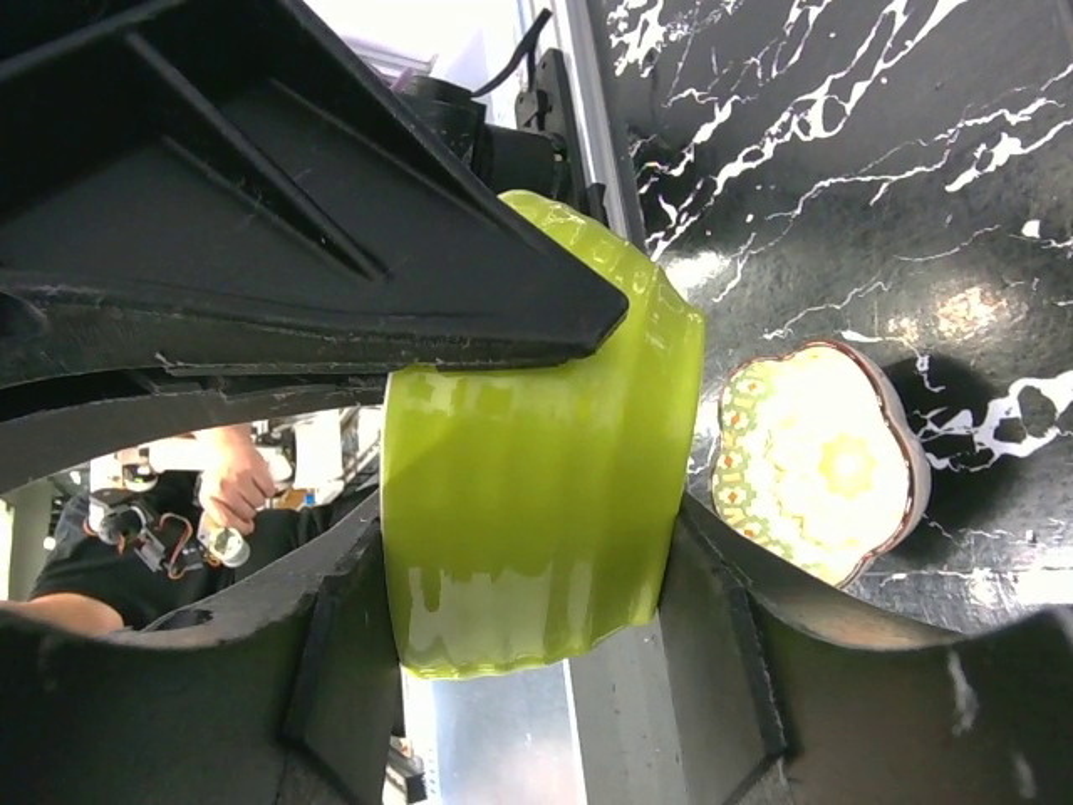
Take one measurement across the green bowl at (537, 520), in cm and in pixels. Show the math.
Physical size ≈ 5.2 cm
Opposite edges: (383, 420), (686, 470)
Size in pixels = sqrt((686 - 383)^2 + (470 - 420)^2) = 307 px
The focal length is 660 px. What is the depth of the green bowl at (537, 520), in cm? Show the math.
Distance from the camera = focal length * physical size / size in pixels = 660 * 5.2 / 307 = 11.2 cm
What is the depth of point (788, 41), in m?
0.313
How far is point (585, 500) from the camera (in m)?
0.105
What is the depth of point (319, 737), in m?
0.077
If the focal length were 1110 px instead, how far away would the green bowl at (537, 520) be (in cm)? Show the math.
Distance from the camera = focal length * physical size / size in pixels = 1110 * 5.2 / 307 = 18.8 cm
